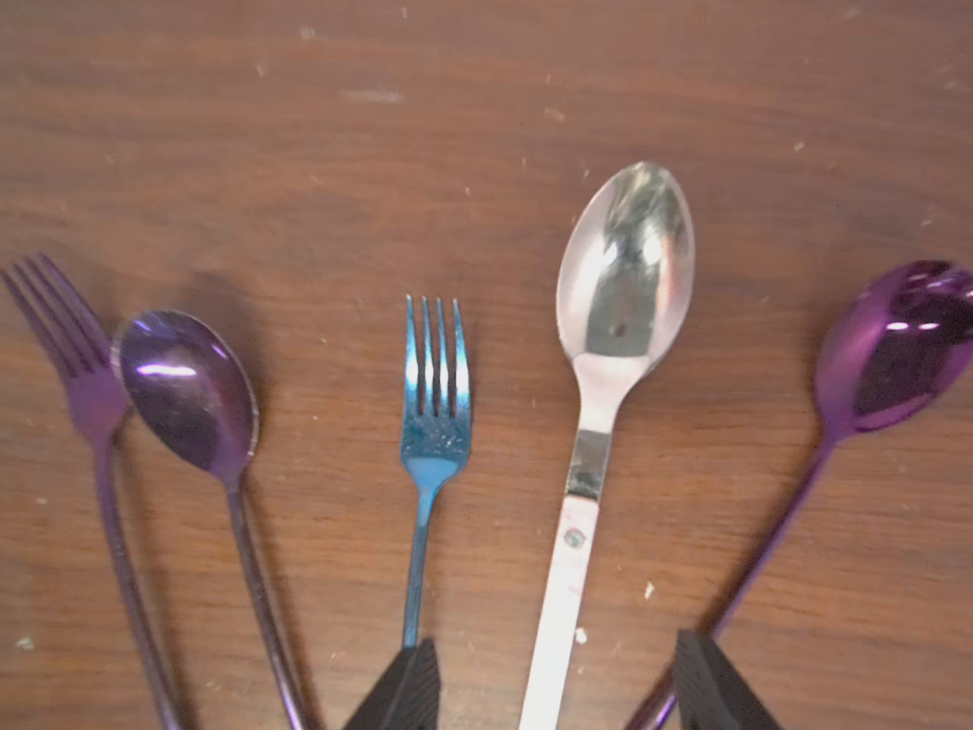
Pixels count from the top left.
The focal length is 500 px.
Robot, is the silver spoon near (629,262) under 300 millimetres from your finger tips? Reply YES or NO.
YES.
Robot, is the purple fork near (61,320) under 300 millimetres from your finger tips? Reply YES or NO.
YES.
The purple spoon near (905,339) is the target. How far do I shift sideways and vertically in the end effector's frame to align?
110 millimetres right and 34 millimetres up.
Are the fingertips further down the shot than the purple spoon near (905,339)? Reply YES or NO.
YES.
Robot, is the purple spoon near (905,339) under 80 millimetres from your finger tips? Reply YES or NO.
NO.
